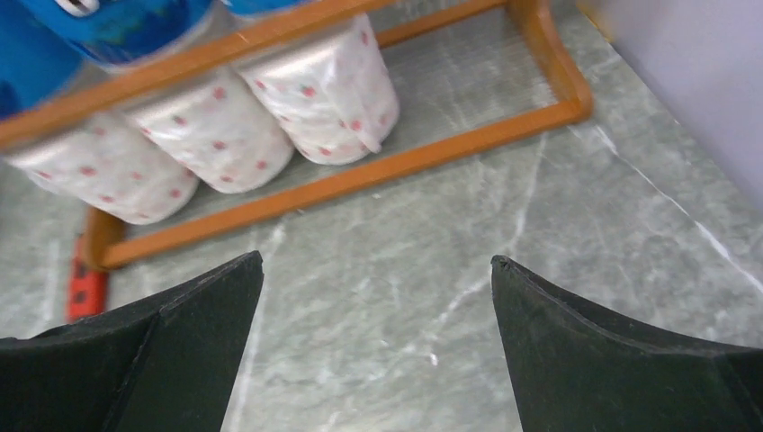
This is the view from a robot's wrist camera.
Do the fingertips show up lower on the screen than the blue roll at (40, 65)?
Yes.

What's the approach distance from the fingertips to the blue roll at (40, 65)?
Estimated 172 mm.

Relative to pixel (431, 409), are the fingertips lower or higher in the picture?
In the picture, the fingertips appear higher than pixel (431, 409).

